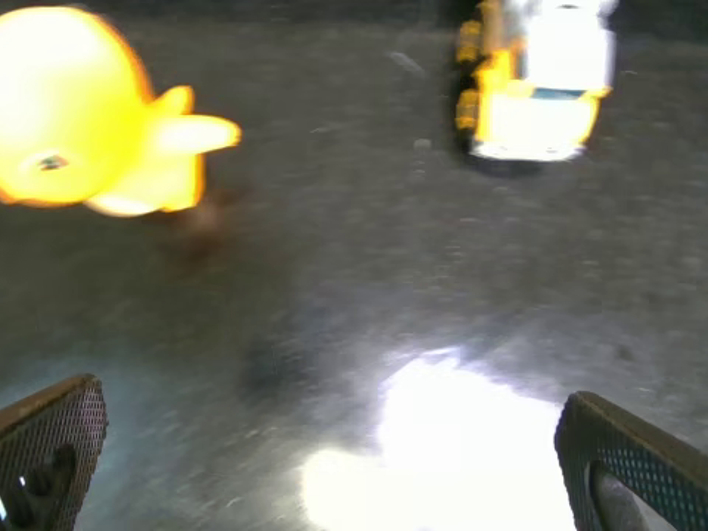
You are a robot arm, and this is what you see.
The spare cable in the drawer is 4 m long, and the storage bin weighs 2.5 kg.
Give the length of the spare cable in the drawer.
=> 4 m
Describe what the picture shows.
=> A yellow toy duck and a yellow-and-white toy vehicle sit on a dark, shiny surface, with two gripper fingers at the lower corners and a bright reflection between them.
Next, the distance between the spot at pixel x=40, y=301 and the orange duck @ x=68, y=109.
=> Approximately 16.2 centimeters
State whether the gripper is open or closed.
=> The gripper is open.
The spot at pixel x=691, y=90 is it farther from camera than the spot at pixel x=401, y=453?
=> Yes
How much distance separates the camera from the orange duck @ x=68, y=109?
=> Approximately 15.0 centimeters
Compute the depth of the spot at pixel x=272, y=24 in camera coordinates.
=> Approximately 29.9 centimeters
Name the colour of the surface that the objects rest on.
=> The surface is dark grey to black.
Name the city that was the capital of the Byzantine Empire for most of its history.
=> Constantinople was its capital for most of its history.
